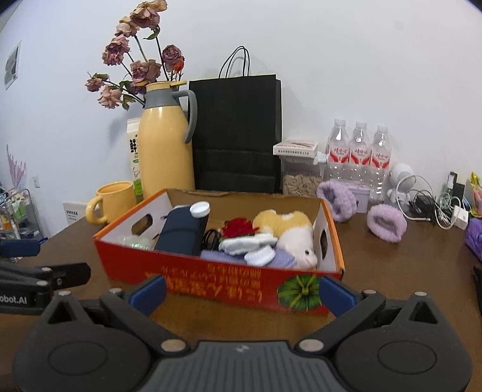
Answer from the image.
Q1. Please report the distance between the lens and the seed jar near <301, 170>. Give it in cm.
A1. 56.2

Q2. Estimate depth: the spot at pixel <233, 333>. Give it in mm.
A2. 223

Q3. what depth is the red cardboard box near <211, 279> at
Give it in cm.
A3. 25.1

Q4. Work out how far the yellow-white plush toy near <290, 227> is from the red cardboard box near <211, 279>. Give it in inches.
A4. 6.2

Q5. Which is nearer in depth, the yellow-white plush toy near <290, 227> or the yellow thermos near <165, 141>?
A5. yellow-white plush toy

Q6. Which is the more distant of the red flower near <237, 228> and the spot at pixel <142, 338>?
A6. red flower near <237, 228>

